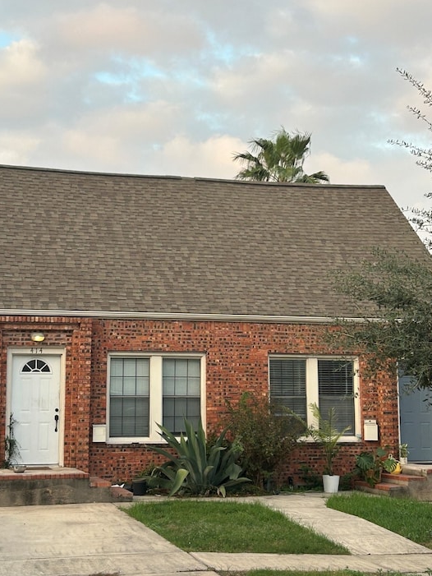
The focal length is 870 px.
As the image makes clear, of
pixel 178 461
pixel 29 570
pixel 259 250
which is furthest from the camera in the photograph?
pixel 259 250

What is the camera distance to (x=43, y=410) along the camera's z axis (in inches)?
627

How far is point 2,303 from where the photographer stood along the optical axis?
15.6m

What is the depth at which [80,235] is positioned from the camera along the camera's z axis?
17.8m

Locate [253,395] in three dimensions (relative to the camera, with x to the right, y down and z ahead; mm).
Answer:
(719, 2071, 16725)

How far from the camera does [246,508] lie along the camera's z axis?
511 inches

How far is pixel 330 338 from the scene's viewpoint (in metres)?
10.6

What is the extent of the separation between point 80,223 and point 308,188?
19.9 feet

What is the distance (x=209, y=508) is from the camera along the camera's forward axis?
12998 millimetres

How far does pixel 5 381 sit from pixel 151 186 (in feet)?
20.8

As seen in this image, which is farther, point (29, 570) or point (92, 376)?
point (92, 376)

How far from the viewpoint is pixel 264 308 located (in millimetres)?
17085

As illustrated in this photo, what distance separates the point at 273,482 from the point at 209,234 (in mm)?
5593

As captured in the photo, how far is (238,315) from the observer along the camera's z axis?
1680 centimetres

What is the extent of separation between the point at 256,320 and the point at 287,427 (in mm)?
2301

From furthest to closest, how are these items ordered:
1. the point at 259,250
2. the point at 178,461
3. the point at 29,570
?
the point at 259,250 → the point at 178,461 → the point at 29,570

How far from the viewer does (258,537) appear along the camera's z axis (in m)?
11.0

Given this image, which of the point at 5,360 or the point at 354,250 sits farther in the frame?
the point at 354,250

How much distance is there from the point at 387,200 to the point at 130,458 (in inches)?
367

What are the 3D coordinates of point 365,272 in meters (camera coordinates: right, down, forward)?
(1.96, -0.20, 11.32)

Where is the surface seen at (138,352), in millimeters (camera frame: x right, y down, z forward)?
(-1471, 1213, 16419)

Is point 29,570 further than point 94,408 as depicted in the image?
No

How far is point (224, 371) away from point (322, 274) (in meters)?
3.17
